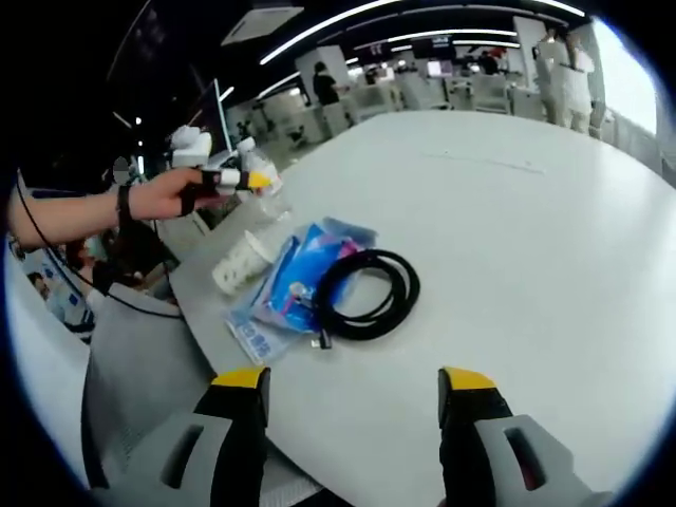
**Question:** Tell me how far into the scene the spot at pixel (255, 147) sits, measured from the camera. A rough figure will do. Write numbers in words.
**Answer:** three hundred thirty-eight millimetres

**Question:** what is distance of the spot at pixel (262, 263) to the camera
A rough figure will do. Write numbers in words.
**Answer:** two hundred ninety-four millimetres

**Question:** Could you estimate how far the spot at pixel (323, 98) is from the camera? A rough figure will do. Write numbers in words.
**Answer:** two thousand seven hundred twenty-nine millimetres

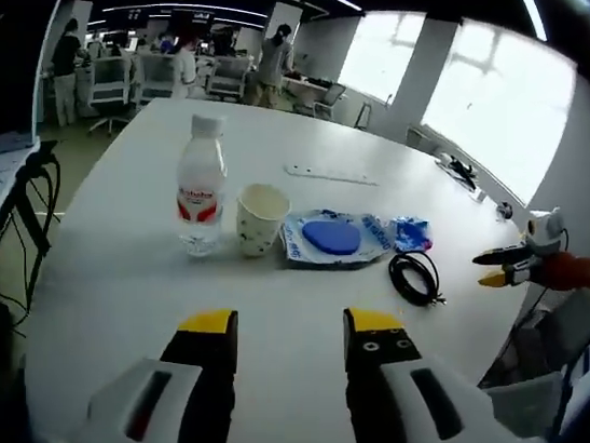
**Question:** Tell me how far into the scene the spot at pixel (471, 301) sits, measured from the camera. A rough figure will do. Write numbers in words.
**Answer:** three hundred fifty-eight millimetres

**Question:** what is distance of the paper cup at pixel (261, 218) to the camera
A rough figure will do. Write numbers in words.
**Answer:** two hundred fifty millimetres

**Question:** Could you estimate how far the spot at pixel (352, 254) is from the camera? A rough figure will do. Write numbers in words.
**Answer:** three hundred sixty millimetres

